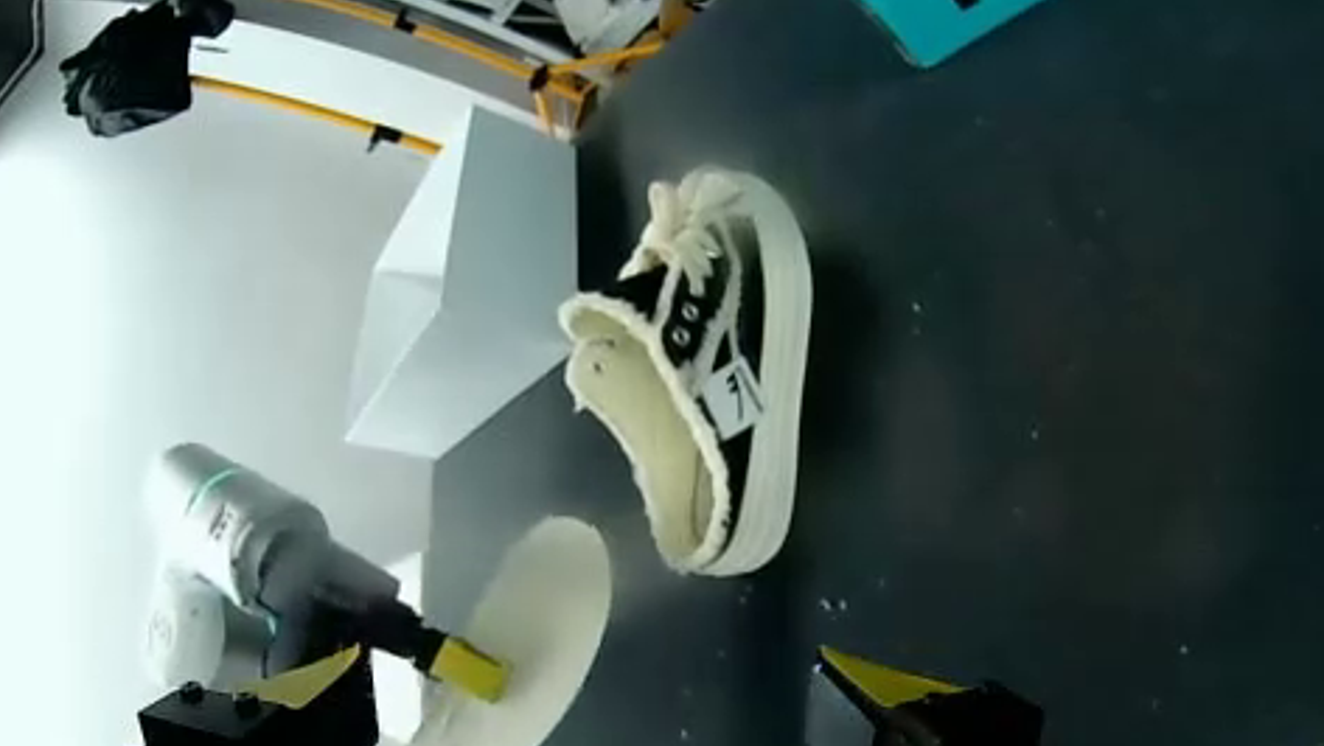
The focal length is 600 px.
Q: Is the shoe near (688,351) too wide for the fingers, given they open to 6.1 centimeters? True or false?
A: true
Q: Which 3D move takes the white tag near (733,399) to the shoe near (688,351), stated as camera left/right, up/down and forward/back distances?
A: left: 2.5 centimeters, up: 2.3 centimeters, back: 1.0 centimeters
